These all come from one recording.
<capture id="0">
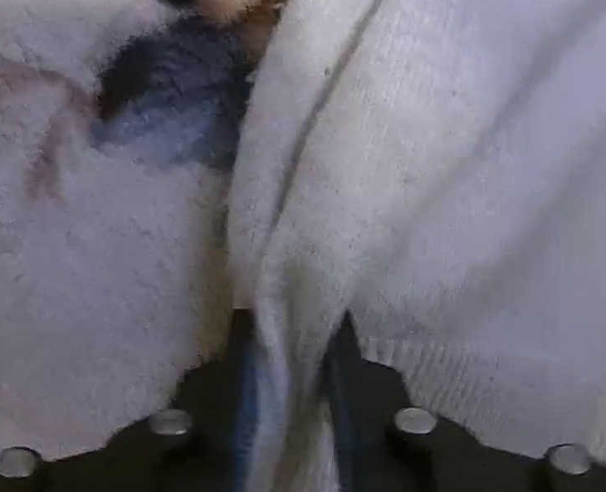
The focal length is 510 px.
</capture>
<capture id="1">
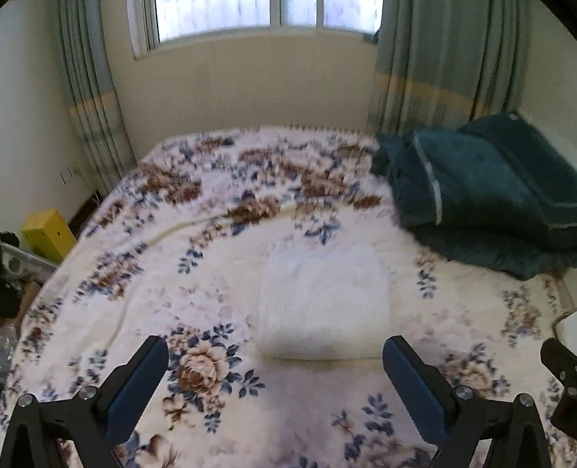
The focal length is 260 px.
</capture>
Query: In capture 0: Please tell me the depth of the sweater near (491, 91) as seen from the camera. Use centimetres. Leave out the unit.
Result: 14.3
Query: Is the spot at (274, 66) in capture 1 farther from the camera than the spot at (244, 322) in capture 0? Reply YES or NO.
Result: YES.
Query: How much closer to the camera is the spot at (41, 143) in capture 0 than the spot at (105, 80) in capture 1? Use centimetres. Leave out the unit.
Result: 93.4
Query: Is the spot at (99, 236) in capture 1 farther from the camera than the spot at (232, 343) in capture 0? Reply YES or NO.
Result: YES.
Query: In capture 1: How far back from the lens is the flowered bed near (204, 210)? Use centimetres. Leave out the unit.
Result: 70.2
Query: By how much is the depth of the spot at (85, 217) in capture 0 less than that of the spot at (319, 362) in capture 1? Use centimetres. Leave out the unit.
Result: 31.2
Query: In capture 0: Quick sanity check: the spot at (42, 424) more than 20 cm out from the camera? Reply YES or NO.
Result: NO.
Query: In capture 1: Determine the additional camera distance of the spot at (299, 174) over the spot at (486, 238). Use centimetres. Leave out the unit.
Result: 28.0
